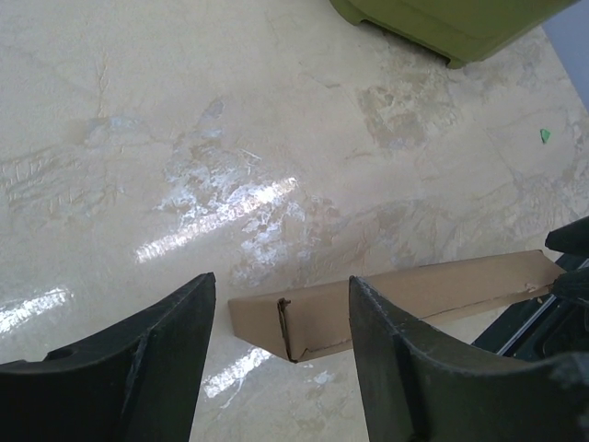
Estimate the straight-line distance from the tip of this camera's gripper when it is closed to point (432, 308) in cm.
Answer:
9.2

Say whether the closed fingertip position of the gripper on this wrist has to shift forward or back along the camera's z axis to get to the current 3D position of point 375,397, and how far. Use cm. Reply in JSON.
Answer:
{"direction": "back", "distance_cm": 5.0}

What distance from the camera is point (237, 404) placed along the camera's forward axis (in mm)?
283

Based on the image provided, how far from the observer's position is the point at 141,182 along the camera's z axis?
0.29m

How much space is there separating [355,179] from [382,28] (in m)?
0.20

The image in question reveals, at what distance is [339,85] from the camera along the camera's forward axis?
38.0 centimetres

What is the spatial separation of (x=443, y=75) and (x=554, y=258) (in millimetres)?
274

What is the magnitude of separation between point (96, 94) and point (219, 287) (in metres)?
0.19

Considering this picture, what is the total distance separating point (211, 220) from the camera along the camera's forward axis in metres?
0.30

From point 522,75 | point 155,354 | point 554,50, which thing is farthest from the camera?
point 554,50

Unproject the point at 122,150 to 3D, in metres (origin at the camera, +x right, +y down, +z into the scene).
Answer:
(-0.144, -0.059, 0.288)

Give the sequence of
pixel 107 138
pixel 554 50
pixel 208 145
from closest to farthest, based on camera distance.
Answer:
pixel 107 138
pixel 208 145
pixel 554 50

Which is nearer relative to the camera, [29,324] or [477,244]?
[29,324]

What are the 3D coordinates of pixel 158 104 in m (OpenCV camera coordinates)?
(-0.122, -0.102, 0.306)

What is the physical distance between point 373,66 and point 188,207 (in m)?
0.26

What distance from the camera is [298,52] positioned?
0.37m

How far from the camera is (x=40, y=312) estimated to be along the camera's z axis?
248 mm

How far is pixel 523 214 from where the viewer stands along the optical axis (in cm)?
44.9

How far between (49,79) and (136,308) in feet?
0.63

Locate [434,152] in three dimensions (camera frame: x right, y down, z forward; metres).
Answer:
(0.155, -0.083, 0.412)

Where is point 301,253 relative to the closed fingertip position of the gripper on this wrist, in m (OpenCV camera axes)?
(0.009, 0.003, 0.179)

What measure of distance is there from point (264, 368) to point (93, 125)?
0.24m

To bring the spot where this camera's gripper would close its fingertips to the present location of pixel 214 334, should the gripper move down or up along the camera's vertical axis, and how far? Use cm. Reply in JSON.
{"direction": "down", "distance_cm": 6.4}

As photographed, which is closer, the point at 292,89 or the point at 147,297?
the point at 147,297

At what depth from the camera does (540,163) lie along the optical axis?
0.48 m

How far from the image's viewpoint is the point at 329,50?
0.39 metres

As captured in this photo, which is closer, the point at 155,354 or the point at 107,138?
the point at 155,354
